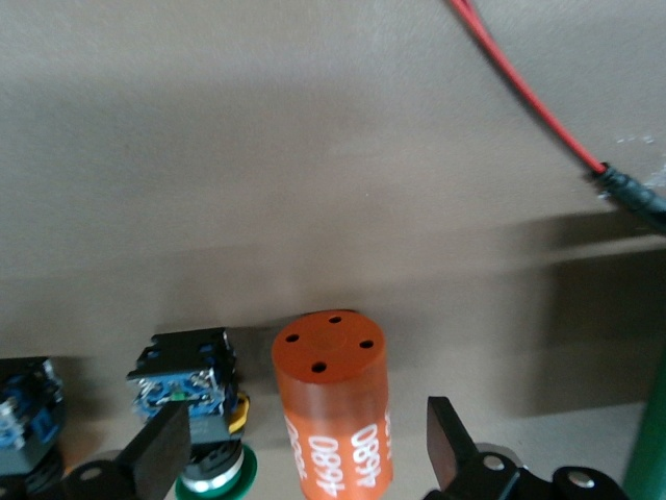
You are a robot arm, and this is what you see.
Relative to the camera, the buttons at [186, 377] sits at a depth of 15.7 centimetres.
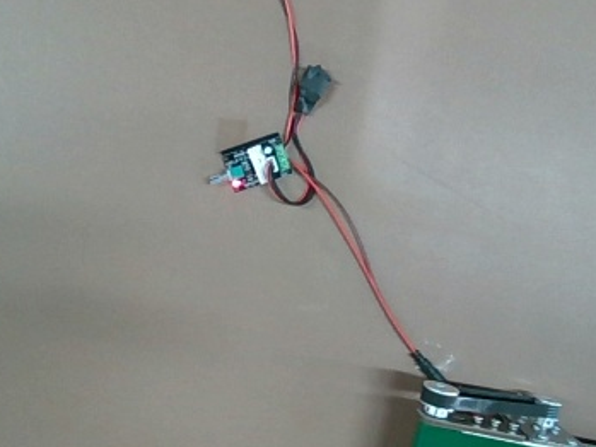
Relative to the camera, pixel [108, 313] sits at a depth of 53.6 centimetres.
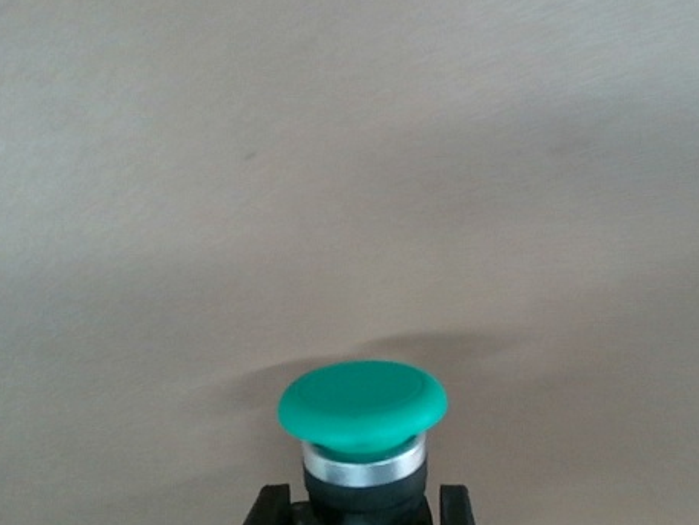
Relative to the camera, the green button at [361, 426] sits at a depth of 12.3 centimetres.
